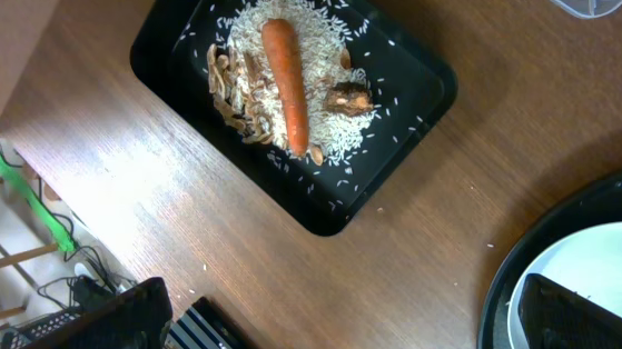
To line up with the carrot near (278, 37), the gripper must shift left.
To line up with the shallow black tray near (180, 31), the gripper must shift left.
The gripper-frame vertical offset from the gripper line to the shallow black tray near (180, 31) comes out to 3.5 centimetres up.
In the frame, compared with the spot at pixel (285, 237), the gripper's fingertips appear lower.
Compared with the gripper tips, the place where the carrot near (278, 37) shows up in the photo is higher.
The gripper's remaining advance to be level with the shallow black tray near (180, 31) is 32.5 centimetres.
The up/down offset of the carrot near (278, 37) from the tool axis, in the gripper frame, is 3.6 centimetres up.
